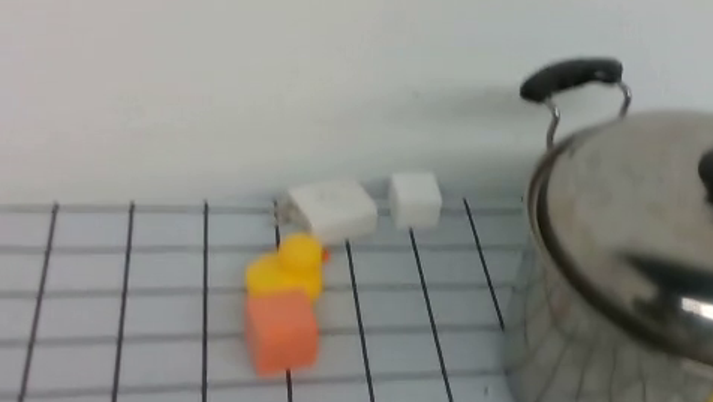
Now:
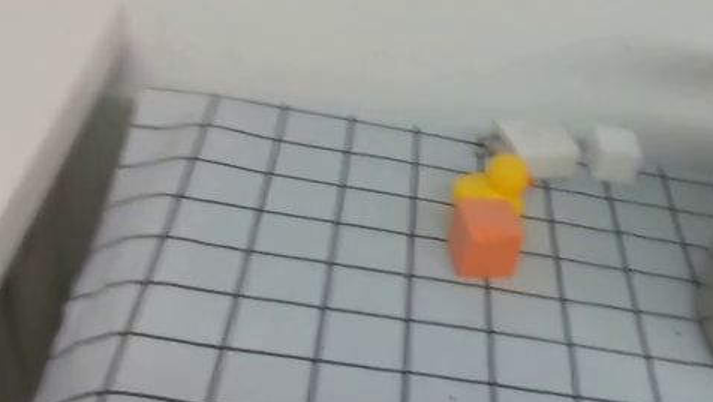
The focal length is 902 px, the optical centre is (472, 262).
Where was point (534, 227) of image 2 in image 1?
[335, 298]
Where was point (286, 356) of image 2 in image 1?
out of view
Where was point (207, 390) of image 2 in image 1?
out of view
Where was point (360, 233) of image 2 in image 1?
[146, 347]
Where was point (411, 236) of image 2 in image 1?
[203, 338]
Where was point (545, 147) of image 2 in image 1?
[338, 210]
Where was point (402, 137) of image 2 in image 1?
[187, 219]
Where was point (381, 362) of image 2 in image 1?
out of view
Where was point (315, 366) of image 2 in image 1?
out of view
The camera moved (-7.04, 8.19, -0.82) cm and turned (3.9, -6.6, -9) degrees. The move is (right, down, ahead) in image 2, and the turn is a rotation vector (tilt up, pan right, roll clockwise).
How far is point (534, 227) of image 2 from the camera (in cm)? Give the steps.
In image 1: (335, 298)
Lens distortion: small
With the camera's turn undone = (335, 298) rotated by (-3.9, 6.6, 9) degrees = (430, 345)
Parallax in y = 345 - 227 = 118 px
Pixels from centre = 345 - 262 = 83 px
Depth = (focal length * move down - pixels from centre * move ahead) / parallax = (902 * 8.19 - 83 * (-0.82)) / 118 = (7387.38 - (-68.06)) / 118 = 7455.44 / 118 = 63.2 cm
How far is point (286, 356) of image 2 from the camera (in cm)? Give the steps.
In image 1: out of view, so can't triangulate
Estimated depth ≈ 48.8 cm
